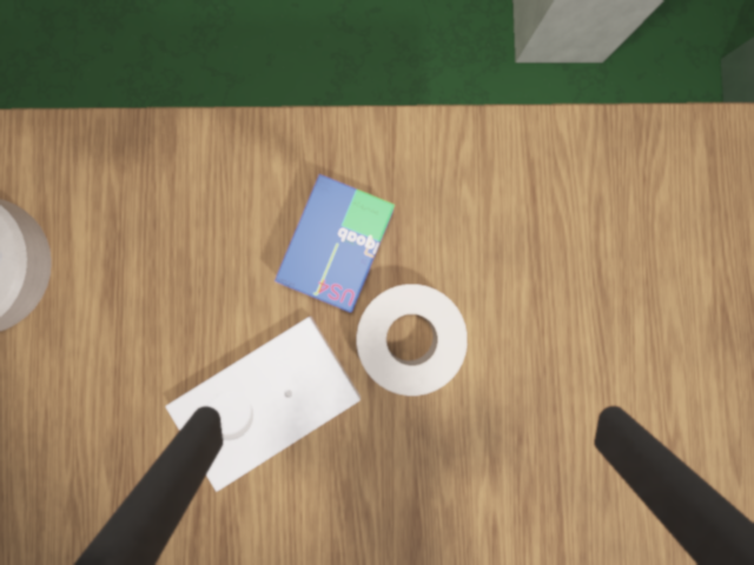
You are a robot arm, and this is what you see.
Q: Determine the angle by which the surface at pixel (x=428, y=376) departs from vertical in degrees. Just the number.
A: 90
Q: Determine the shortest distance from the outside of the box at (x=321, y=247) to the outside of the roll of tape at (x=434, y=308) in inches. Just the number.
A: 0.3
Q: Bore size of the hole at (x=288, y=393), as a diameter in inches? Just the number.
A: 0.2
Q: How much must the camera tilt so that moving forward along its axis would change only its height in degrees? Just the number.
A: 3
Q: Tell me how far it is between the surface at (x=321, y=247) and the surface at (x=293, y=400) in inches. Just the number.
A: 3.8
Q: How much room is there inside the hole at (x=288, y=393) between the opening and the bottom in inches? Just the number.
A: 0.2
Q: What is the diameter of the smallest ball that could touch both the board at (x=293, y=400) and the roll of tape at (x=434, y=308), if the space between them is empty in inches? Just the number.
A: 0.5
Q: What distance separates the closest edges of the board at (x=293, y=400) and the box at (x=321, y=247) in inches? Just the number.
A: 0.5
